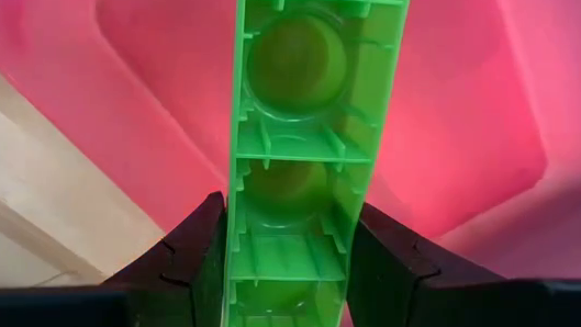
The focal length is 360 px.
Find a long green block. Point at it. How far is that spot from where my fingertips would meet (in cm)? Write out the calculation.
Where the fingertips would meet: pixel (286, 214), depth ≈ 10.9 cm
Long green block: pixel (315, 122), depth ≈ 9.6 cm
Ahead = object depth − fingertip depth = 9.6 − 10.9 = -1.3 cm
Right of the fingertips ≈ 0.6 cm
Down from the fingertips ≈ -2.7 cm
Total distance = √(ahead² + right² + down²) = √((-1.3)² + 0.6² + (-2.7)²) = 3.1 cm
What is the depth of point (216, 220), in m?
0.085
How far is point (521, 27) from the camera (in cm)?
17.9
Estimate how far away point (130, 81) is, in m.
0.176
